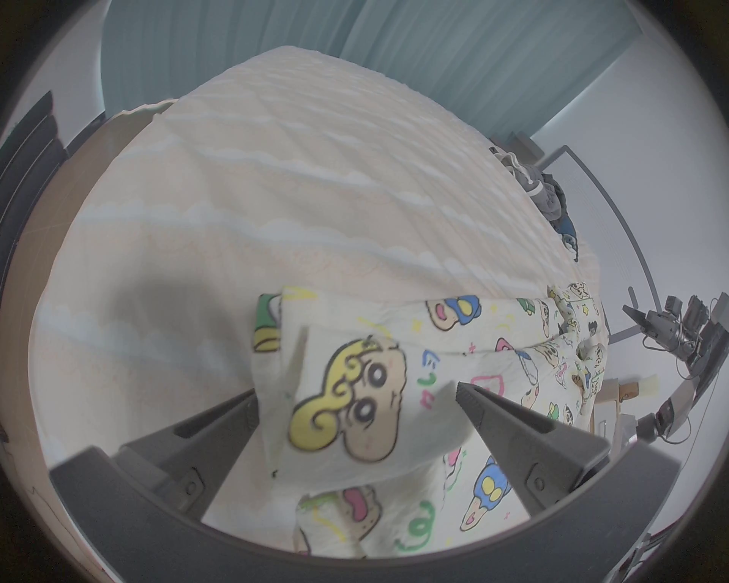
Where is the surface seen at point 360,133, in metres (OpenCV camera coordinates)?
(-0.003, -0.203, 0.211)

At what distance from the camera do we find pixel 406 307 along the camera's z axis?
0.116 m

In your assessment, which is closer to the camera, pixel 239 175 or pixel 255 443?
pixel 255 443

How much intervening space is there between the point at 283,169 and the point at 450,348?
18.4 centimetres

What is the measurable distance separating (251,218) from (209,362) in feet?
0.283

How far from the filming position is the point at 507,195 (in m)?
0.381

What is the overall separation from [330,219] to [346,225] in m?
0.012

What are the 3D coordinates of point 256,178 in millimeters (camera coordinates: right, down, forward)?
(-80, -83, 123)

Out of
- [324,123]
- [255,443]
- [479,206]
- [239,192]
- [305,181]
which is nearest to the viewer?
[255,443]

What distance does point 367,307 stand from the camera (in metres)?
0.108

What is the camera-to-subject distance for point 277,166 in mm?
135

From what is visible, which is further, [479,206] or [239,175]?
[479,206]

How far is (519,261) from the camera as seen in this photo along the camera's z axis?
0.249 m

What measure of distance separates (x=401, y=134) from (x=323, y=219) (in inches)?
10.16

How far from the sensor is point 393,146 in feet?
0.744

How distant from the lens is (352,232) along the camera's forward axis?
137mm

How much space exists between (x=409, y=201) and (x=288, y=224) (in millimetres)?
122

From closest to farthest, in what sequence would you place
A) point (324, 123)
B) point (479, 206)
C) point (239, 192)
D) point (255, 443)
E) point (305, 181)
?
1. point (255, 443)
2. point (239, 192)
3. point (305, 181)
4. point (324, 123)
5. point (479, 206)

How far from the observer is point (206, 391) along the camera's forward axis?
67 mm

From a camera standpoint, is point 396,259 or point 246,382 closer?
point 246,382

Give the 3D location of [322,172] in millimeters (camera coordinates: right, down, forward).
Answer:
(-36, -102, 152)

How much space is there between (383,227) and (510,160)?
0.804 m

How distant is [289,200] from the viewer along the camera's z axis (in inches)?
4.98
